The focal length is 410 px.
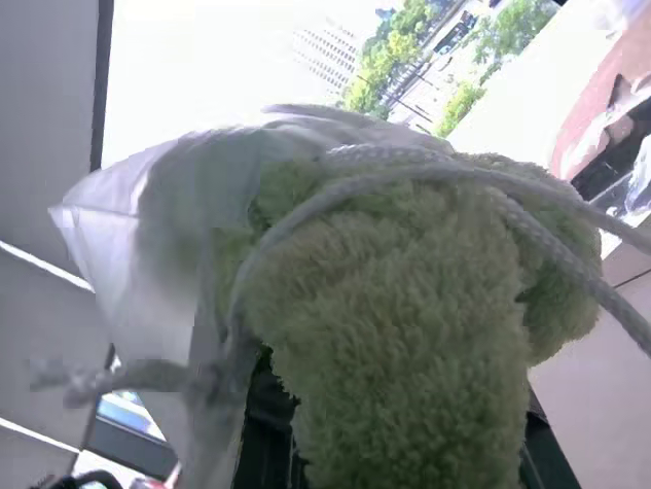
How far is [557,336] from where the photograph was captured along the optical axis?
79 millimetres

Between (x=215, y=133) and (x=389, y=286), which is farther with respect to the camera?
(x=215, y=133)

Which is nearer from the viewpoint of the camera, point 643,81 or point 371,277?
point 371,277

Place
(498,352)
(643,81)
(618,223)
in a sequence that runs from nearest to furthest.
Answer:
(498,352)
(618,223)
(643,81)

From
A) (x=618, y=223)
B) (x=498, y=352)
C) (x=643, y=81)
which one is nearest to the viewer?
(x=498, y=352)

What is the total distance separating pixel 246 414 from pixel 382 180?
44 millimetres

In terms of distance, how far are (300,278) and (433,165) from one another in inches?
1.11

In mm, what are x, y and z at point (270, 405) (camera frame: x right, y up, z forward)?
(-9, -26, 67)

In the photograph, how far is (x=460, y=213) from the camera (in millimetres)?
62

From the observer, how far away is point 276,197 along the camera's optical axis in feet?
0.242

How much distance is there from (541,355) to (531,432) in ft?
0.088

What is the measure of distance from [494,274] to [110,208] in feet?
0.298

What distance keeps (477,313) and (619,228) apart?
0.058m

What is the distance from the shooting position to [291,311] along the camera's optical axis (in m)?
0.060

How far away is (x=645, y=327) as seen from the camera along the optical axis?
68 mm

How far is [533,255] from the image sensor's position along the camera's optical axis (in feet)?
0.212

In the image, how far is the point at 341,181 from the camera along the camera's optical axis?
6.7 centimetres

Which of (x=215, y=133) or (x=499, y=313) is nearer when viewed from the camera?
(x=499, y=313)

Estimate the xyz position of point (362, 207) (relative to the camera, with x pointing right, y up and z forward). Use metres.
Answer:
(0.006, 0.006, 0.065)

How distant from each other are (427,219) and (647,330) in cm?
4.3

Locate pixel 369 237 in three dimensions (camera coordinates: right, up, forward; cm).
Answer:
(0.7, 0.1, 6.2)

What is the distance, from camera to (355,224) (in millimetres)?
63

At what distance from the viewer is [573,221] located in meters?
0.071
